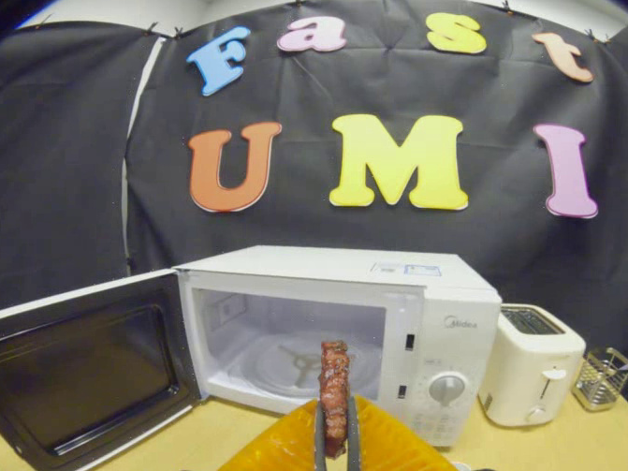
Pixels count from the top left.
Measure the straight-line distance from the surface at <208, 143> to the surface at <438, 185>. A rough figure will do.
Around 688 mm, point to point.
Please tell me the depth of the surface at <246, 426> as seen from the camera. A rough figure will do.
Its depth is about 349 mm.
Let me check the distance from the surface at <558, 309> to the surface at <82, 255>. A rough figure will do.
Roughly 1413 mm in a straight line.
how far away is the surface at <558, 309> from the camera in this shot
A rough figure will do.
It's about 589 mm away.
Order the surface at <438, 185> and the surface at <265, 185> by distance to the camera: which is closest?
The surface at <438, 185> is the nearer one.
